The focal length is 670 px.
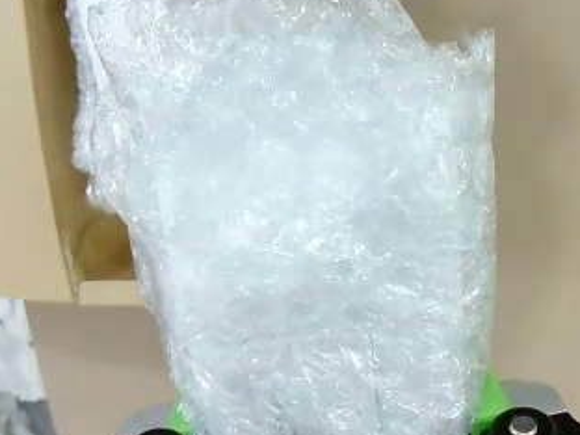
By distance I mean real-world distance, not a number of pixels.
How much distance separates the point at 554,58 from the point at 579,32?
2.3cm

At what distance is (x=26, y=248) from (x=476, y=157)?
13.73 inches

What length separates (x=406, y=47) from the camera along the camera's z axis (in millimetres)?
101

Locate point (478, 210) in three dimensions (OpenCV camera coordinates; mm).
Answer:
(30, -1, 106)

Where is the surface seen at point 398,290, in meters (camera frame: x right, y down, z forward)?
(0.018, 0.012, 0.109)

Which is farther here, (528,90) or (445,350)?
(528,90)

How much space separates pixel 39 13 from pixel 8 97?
53 mm

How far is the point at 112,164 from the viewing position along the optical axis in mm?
110

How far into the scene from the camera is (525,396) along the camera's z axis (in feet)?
0.407

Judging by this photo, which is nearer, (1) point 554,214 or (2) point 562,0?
(2) point 562,0

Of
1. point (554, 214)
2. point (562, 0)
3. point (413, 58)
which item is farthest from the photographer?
point (554, 214)

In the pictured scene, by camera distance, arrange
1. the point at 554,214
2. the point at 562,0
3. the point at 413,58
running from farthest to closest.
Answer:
the point at 554,214
the point at 562,0
the point at 413,58

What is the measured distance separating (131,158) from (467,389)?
0.071 metres

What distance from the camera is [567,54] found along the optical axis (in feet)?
1.244

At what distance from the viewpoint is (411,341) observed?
11.2cm

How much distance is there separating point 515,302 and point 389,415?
1.090ft

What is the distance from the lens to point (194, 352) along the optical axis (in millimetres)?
116

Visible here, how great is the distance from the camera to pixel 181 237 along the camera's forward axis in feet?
0.360

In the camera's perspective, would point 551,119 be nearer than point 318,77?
No

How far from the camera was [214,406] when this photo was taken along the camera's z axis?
11.8cm

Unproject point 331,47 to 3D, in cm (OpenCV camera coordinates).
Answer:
(0.6, -2.6, 10.1)

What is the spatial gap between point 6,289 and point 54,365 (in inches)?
4.84

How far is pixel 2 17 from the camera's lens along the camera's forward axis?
36.3 cm
